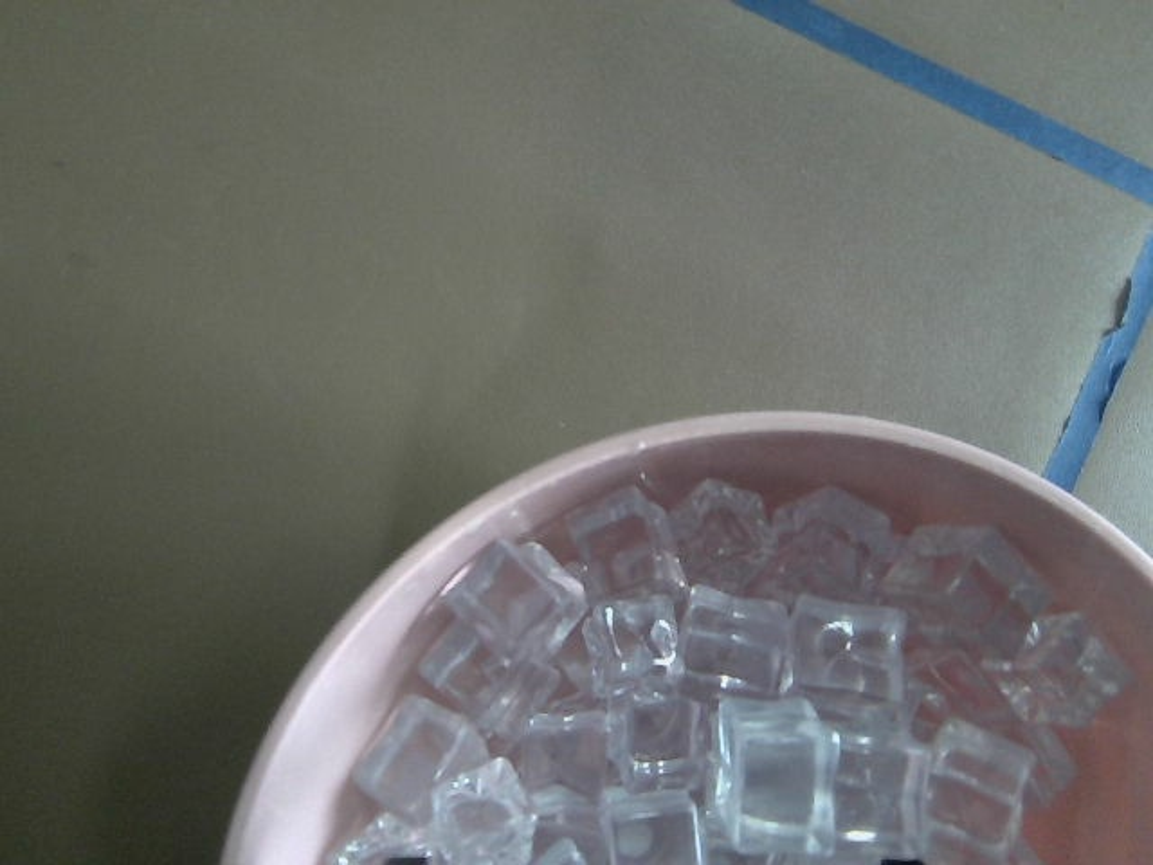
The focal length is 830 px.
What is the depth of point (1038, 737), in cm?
19.9
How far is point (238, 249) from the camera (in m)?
0.24
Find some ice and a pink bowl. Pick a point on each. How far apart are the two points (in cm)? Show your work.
Ice: at (734, 638), depth ~ 19.7 cm
Pink bowl: at (298, 806), depth ~ 16.7 cm
Gap across the image ~ 9.7 cm
Depth gap = 19.7 - 16.7 = 3.0 cm
Straight-line distance = sqrt(gap across the image**2 + depth gap**2) = sqrt(9.7**2 + 3.0**2) = 10.2 cm
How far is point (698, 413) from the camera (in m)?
0.25
